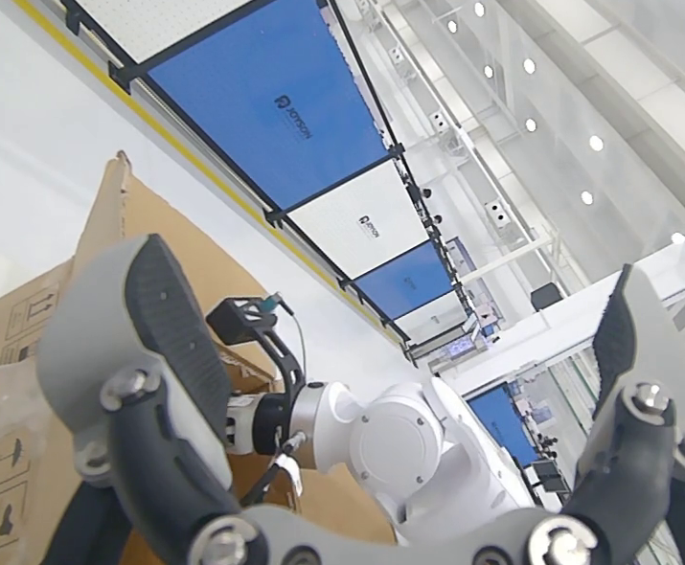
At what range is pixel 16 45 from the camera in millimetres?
1667

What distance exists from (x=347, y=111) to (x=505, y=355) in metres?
4.464

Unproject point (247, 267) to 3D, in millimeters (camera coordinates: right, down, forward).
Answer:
(-538, -89, 2702)

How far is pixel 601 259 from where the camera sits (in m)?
7.103

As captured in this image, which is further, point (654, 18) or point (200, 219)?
point (654, 18)

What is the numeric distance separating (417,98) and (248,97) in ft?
20.752

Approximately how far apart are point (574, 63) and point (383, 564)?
301.95 inches

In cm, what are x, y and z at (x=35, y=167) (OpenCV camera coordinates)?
(-97.1, -36.6, 150.4)

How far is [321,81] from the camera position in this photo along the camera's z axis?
103.82 inches

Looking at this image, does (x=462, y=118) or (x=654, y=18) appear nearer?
(x=654, y=18)

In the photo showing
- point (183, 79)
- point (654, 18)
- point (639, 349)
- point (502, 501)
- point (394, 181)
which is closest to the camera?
point (639, 349)

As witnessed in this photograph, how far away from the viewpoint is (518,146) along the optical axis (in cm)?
795.7

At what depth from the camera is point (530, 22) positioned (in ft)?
21.502

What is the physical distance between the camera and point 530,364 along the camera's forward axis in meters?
5.984

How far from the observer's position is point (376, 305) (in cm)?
500.3

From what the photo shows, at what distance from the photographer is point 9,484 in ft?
0.918

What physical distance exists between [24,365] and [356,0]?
9803 mm

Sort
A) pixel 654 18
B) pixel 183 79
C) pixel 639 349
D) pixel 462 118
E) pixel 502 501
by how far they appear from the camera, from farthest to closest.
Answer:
pixel 462 118 → pixel 654 18 → pixel 183 79 → pixel 502 501 → pixel 639 349

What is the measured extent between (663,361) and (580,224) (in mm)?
8361

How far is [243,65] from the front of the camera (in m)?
2.416

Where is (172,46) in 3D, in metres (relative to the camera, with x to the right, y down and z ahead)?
(-0.837, -1.160, 2.238)

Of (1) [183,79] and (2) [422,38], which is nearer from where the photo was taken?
(1) [183,79]

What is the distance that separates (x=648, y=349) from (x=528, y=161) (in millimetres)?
8732
